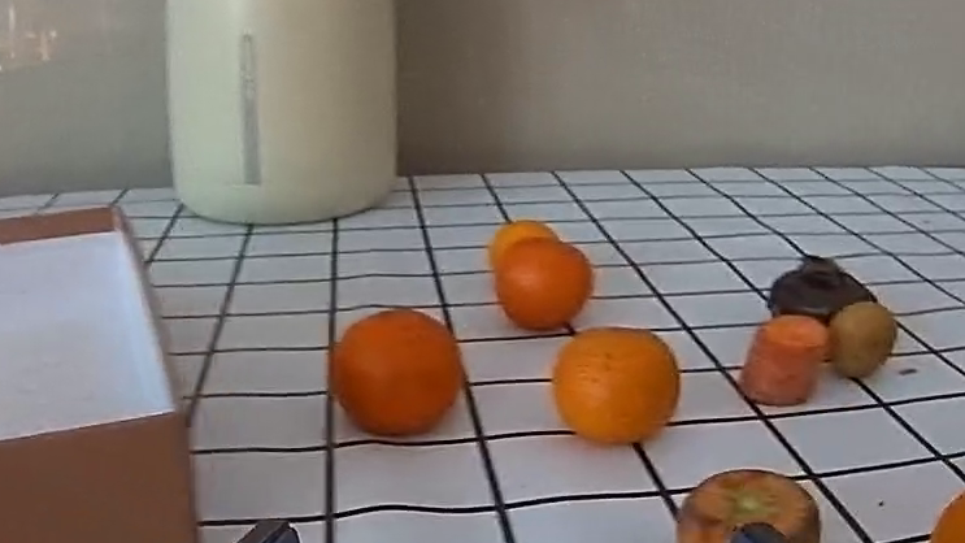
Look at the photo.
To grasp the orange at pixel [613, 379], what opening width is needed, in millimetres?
39 millimetres
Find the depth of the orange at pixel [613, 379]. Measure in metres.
0.289 metres
